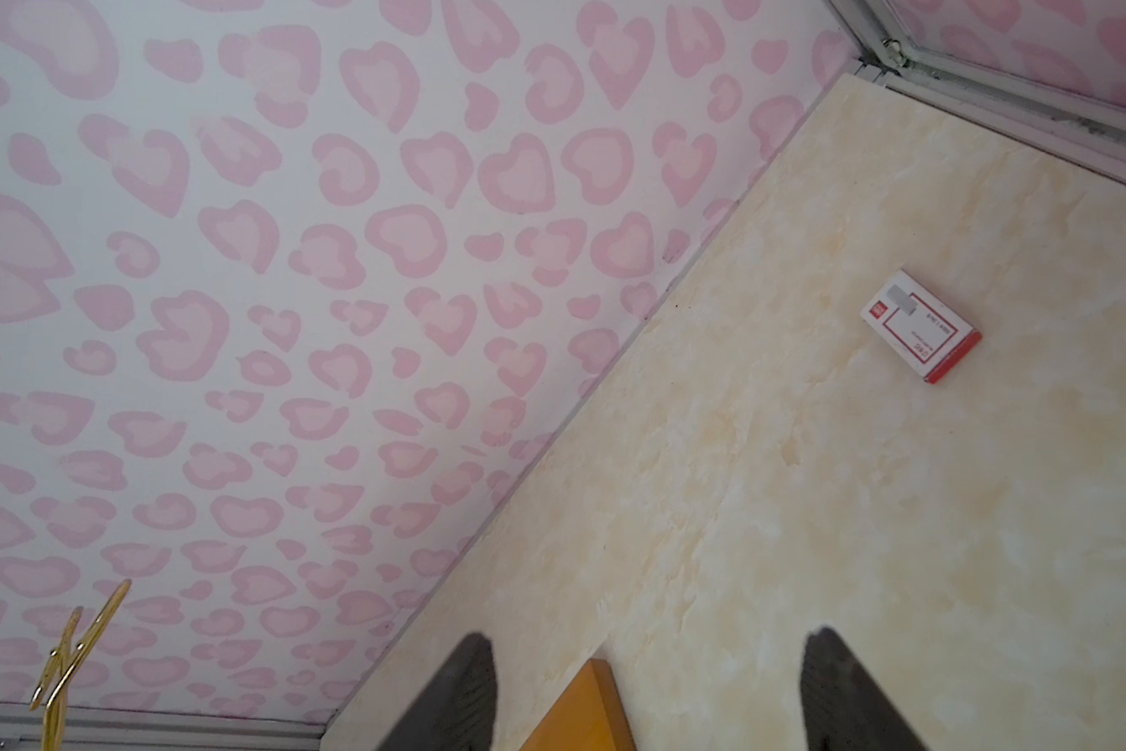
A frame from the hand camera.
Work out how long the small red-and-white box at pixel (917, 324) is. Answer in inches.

Approximately 2.7 in.

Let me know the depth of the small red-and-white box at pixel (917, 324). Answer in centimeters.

Somewhere near 36.1 cm.

